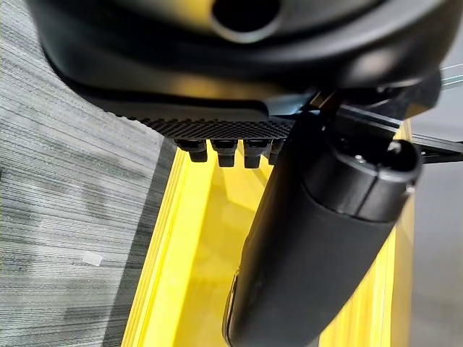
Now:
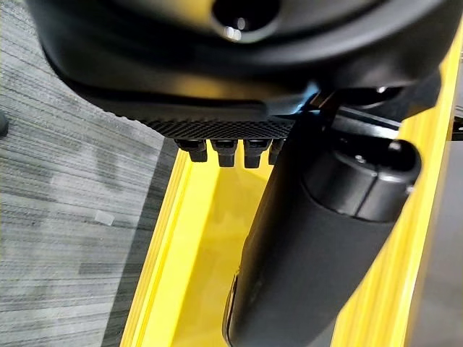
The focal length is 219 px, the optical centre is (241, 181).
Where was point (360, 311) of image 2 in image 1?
[338, 327]
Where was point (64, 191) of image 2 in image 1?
[52, 234]
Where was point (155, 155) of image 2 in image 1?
[144, 193]
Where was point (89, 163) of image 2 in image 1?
[78, 204]
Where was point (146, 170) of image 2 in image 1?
[135, 208]
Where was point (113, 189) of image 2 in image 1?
[102, 228]
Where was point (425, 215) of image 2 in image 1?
hidden
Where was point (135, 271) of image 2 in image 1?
[123, 313]
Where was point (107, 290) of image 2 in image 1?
[94, 336]
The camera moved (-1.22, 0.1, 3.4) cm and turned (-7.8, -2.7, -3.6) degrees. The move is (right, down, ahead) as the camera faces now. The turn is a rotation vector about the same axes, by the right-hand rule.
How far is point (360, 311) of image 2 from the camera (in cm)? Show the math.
In image 1: (338, 327)
Lens distortion: small
Without the rotation = (338, 327) rotated by (7.8, 2.7, 3.6) degrees = (334, 295)
Shift in x = 334 - 360 = -26 px
Pixels from centre = 334 - 241 = 93 px
Depth = (focal length * move right - pixels from centre * move ahead) / shift = (219 * (-1.22) - 93 * 3.4) / (-26) = (-267.18 - 316.2) / (-26) = -583.38 / (-26) = 22.4 cm
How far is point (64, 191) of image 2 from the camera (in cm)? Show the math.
In image 1: (52, 234)
Lens distortion: small
Without the rotation = (52, 234) rotated by (7.8, 2.7, 3.6) degrees = (71, 191)
Shift in x = 71 - 64 = 7 px, too small to triangulate
Depth: about 46.7 cm
